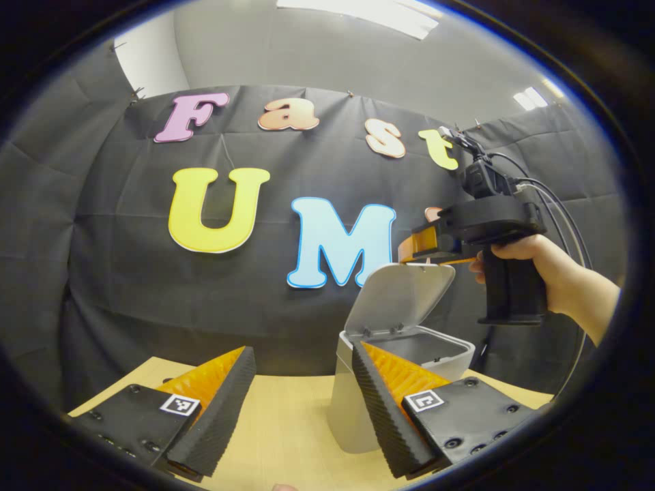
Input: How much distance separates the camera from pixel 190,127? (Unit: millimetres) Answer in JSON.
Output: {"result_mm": 700}
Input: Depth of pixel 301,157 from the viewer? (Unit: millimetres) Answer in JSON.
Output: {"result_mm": 782}
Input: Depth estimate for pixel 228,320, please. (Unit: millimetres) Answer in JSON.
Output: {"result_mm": 625}
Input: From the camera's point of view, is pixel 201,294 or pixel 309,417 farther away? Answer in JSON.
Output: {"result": "pixel 201,294"}
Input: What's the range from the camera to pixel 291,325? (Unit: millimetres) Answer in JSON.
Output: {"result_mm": 679}
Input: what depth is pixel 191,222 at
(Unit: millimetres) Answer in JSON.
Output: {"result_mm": 626}
